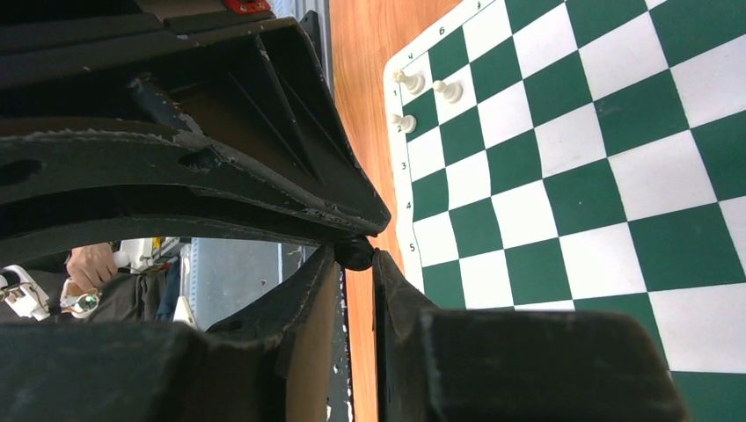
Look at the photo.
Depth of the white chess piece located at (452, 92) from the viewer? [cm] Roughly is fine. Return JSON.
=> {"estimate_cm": 29}
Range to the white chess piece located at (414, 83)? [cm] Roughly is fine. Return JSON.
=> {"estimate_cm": 33}
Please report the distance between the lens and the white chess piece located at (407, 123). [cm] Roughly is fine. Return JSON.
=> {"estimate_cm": 33}
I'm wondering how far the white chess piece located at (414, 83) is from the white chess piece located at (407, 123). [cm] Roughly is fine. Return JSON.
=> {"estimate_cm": 4}
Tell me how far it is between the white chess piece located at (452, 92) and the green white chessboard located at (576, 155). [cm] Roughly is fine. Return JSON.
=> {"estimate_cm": 11}
